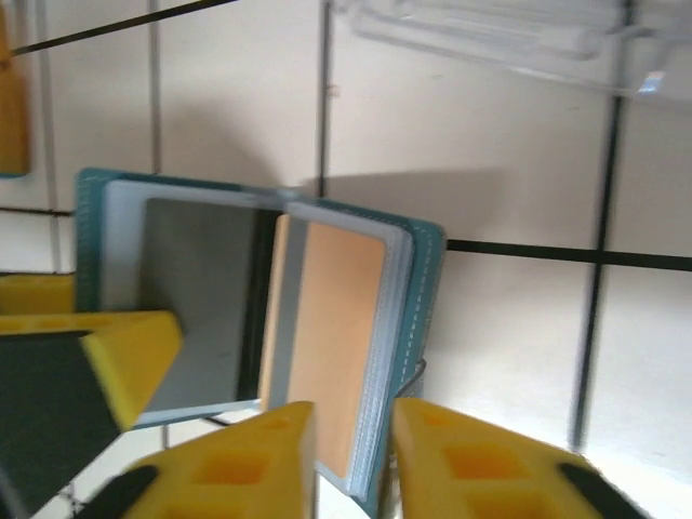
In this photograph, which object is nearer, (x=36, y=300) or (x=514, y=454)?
(x=514, y=454)

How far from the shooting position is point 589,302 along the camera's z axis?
131 mm

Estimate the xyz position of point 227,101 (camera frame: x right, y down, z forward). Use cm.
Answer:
(-5.3, -7.3, 19.1)

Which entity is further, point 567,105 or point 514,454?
point 567,105

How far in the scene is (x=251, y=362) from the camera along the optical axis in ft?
0.59

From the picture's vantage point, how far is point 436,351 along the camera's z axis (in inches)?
6.18

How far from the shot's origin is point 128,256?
0.463 ft

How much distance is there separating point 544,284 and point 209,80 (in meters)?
0.17

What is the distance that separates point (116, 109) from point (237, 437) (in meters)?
0.22

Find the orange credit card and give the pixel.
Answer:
(329, 324)

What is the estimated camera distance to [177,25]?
20.0 cm

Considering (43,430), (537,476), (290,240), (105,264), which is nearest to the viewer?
(537,476)

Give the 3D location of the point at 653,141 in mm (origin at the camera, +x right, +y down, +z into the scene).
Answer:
(87, -35, 119)

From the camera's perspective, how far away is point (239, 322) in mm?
173

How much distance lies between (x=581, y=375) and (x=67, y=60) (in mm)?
301

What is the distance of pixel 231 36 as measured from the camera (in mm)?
186

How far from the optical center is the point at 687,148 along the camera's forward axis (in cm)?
11.6

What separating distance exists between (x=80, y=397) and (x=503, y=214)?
5.53 inches
